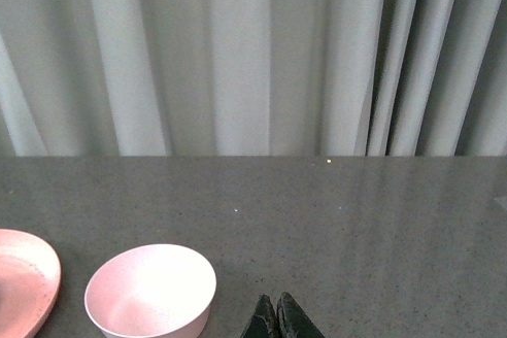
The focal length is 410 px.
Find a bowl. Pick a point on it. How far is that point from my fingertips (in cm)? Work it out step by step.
Where the fingertips would meet: at (274, 305), depth ≈ 10.0 cm
Bowl: at (149, 296), depth ≈ 42.4 cm
Forward = object depth - fingertip depth = 42.4 - 10.0 = 32.4 cm
Right of the fingertips ≈ -10.4 cm
Down from the fingertips ≈ 6.3 cm
Total distance = √(forward² + right² + down²) = √(32.4² + (-10.4)² + 6.3²) = 34.6 cm
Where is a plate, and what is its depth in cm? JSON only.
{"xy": [19, 265], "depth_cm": 46.4}
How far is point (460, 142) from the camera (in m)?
0.72
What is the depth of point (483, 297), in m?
0.43
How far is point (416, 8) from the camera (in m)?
0.57
